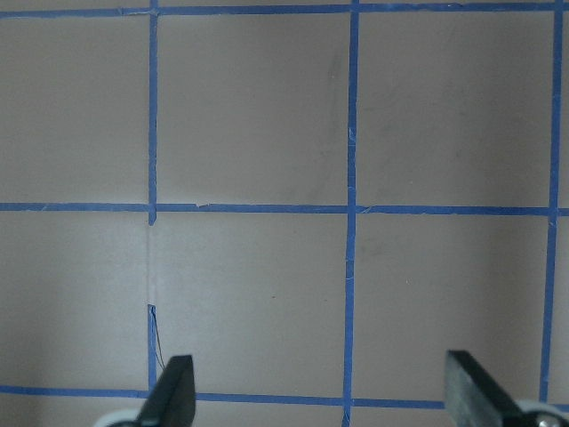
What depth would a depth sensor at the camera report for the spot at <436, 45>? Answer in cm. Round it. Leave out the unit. 49
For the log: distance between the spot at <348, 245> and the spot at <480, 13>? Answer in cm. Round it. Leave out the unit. 31
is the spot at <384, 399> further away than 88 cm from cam no
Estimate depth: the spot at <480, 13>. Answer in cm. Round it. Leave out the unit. 48
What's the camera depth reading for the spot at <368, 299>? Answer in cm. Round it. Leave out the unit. 51
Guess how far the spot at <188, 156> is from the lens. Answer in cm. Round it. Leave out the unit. 51
